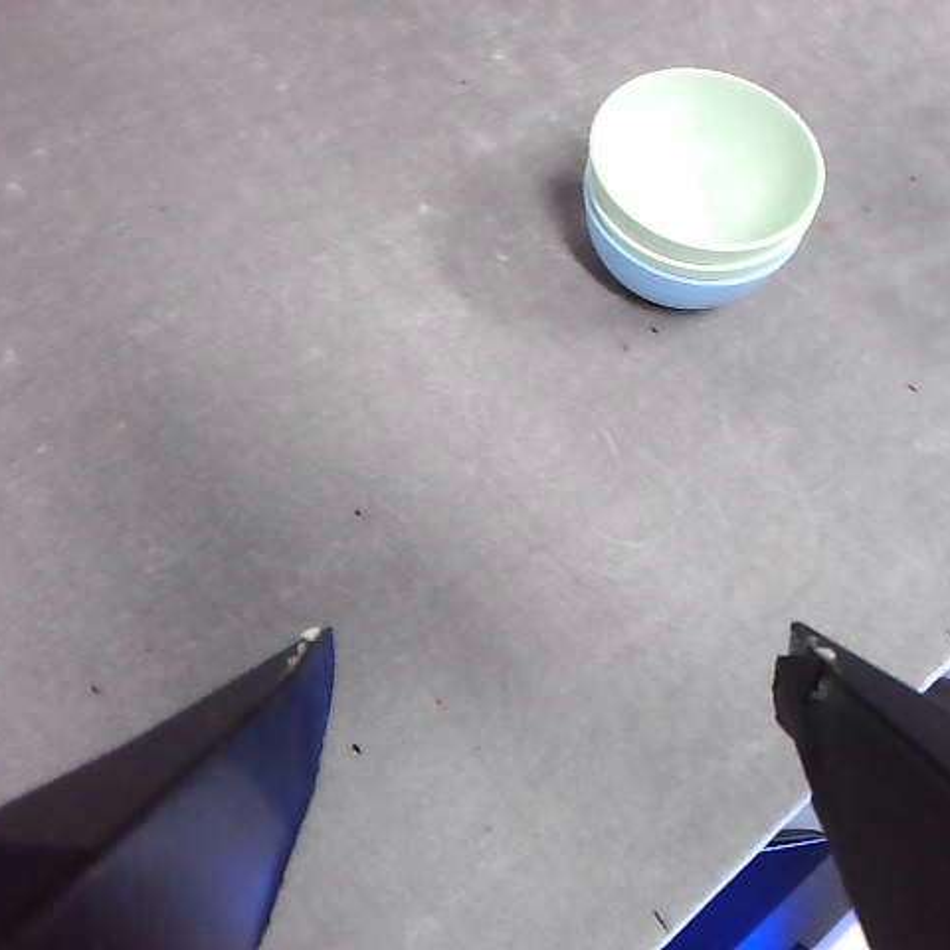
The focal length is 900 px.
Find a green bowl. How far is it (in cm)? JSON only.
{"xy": [709, 169], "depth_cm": 59.5}
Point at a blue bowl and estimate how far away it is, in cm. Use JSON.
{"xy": [673, 291], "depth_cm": 54.6}
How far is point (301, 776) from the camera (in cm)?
11.7
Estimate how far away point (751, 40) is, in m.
0.73
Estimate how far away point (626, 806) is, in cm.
43.3
